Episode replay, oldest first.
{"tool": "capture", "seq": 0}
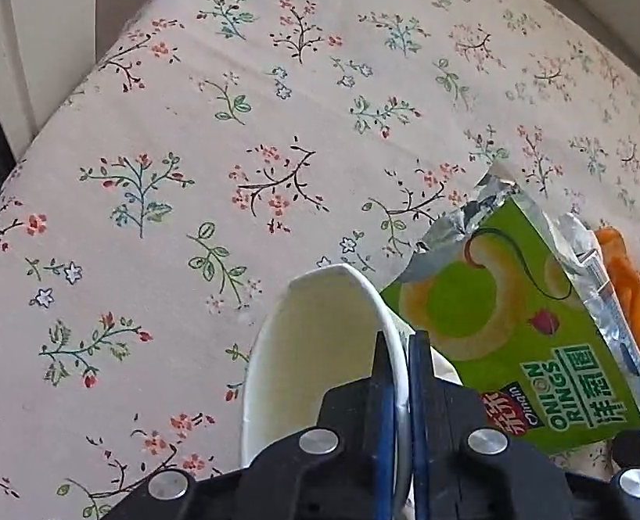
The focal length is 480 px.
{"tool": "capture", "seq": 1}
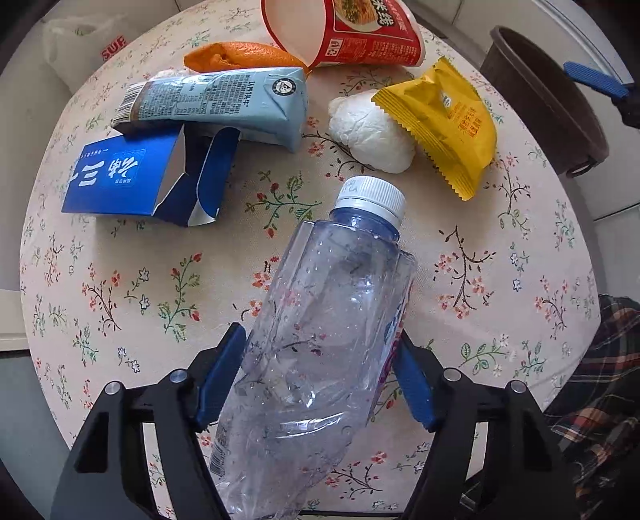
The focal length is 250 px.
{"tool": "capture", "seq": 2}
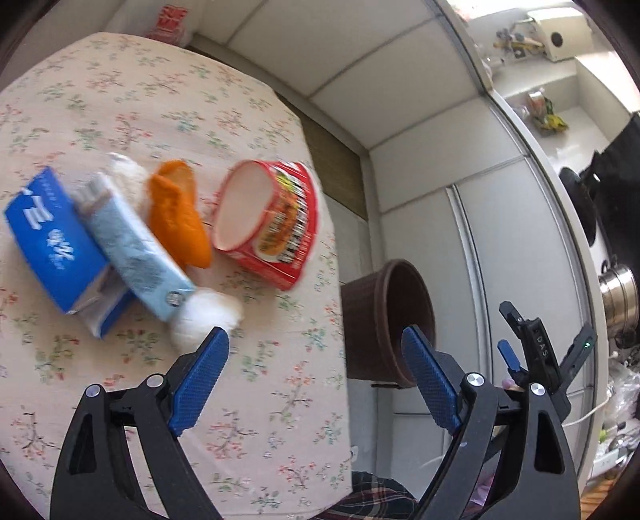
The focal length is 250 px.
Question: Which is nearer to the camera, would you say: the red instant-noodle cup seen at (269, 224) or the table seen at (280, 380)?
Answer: The red instant-noodle cup.

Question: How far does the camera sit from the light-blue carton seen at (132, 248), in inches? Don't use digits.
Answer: Five inches.

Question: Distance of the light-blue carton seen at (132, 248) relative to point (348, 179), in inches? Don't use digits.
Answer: Thirty-nine inches.

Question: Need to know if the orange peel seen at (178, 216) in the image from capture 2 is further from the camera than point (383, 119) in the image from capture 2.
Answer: No.

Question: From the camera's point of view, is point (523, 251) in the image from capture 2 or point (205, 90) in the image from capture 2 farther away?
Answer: Point (523, 251) in the image from capture 2.

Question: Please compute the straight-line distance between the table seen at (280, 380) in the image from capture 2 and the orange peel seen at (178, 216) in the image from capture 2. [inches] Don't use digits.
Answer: Eight inches.

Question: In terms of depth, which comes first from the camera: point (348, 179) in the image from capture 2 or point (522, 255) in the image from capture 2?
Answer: Point (522, 255) in the image from capture 2.

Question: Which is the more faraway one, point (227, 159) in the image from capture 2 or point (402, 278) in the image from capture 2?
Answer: Point (402, 278) in the image from capture 2.

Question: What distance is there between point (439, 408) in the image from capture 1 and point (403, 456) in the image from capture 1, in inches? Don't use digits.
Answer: Four inches.

